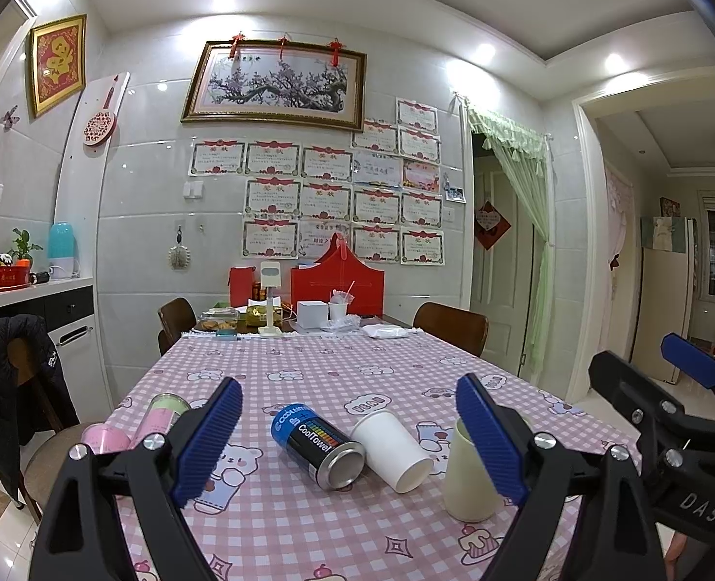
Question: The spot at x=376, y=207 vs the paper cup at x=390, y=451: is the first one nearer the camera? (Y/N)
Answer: N

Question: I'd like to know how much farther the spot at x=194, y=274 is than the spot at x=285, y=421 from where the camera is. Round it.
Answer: 38 inches

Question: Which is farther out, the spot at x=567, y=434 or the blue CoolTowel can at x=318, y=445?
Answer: the spot at x=567, y=434

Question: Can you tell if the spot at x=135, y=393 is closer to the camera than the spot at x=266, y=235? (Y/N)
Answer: Y

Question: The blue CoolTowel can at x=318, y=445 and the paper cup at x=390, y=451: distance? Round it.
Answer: 3 inches

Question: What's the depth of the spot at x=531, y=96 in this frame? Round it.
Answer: 73 inches

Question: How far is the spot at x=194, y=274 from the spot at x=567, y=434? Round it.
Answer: 59 inches

